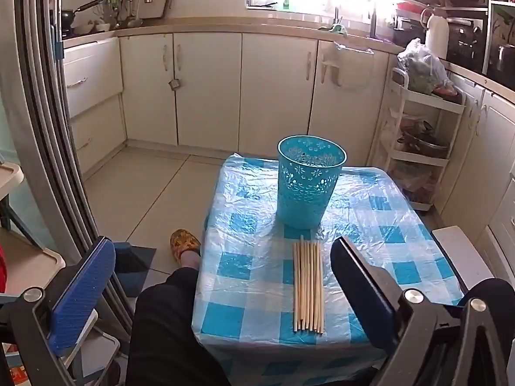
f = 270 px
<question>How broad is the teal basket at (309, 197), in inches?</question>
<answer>4.3 inches.</answer>
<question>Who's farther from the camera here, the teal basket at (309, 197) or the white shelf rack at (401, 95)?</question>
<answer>The white shelf rack.</answer>
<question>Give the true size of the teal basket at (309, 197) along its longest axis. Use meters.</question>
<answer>0.190 meters.</answer>
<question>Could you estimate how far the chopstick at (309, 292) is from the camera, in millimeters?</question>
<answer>380 millimeters.</answer>
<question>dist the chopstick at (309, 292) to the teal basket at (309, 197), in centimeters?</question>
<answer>17.1 centimeters.</answer>
